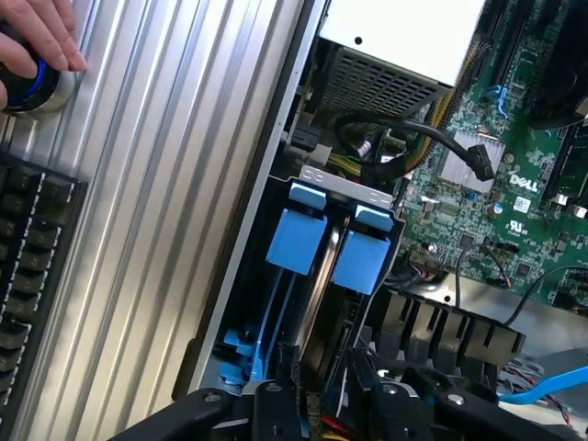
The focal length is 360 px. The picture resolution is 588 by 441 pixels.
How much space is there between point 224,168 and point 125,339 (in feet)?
0.593

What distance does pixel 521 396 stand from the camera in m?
0.194

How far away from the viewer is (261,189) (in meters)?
0.150

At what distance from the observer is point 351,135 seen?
0.291 metres

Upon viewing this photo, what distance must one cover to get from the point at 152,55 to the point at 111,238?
0.162m

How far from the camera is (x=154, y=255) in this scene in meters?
0.322

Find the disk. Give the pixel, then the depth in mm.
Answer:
[323, 286], 174 mm

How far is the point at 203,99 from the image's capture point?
31.3cm

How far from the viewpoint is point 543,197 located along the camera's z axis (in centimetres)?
31.0

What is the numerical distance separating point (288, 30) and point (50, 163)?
0.236 metres

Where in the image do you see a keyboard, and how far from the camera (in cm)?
(32, 249), 28.3 cm

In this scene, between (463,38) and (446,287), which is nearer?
(463,38)

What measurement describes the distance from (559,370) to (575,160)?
169mm

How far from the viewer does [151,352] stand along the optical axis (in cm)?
33.0

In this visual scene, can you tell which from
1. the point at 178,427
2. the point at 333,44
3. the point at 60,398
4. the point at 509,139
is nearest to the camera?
the point at 178,427

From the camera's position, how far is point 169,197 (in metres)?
0.319

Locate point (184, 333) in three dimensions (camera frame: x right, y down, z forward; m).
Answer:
(-0.100, 0.100, 0.330)

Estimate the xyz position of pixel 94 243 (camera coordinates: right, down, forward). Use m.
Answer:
(-0.176, 0.016, 0.317)

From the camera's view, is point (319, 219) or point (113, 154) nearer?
point (319, 219)
